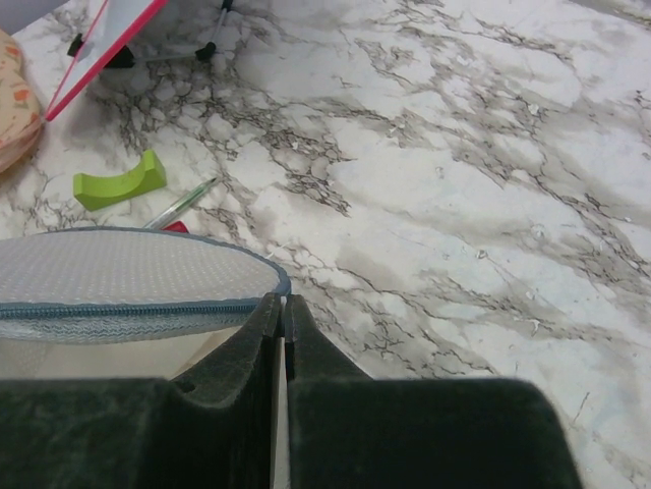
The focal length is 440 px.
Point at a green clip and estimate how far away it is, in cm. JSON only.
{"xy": [98, 191], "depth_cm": 38.9}
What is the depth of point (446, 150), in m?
0.364
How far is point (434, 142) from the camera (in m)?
0.370
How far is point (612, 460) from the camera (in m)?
0.238
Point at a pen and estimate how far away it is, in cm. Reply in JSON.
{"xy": [169, 218], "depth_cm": 37.2}
